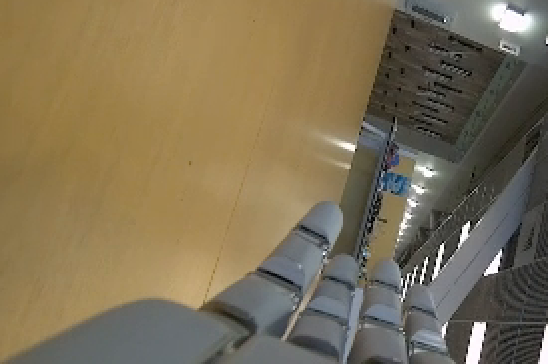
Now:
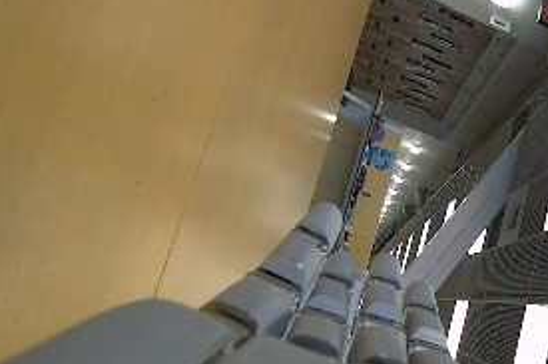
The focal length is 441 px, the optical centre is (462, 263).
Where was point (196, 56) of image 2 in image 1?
[230, 116]
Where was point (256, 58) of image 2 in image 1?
[282, 108]
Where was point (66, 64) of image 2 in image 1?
[117, 144]
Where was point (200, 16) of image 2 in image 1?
[234, 79]
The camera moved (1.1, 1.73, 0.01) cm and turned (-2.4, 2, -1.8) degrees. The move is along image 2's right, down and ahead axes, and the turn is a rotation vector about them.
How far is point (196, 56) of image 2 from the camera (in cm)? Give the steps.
Same point in image 1: (230, 116)
Lens distortion: small, but non-square pixels can throw off triangulation
Estimated depth ≈ 32.0 cm
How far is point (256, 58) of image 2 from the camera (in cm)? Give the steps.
Same point in image 1: (282, 108)
Lens distortion: small, but non-square pixels can throw off triangulation
Estimated depth ≈ 45.3 cm
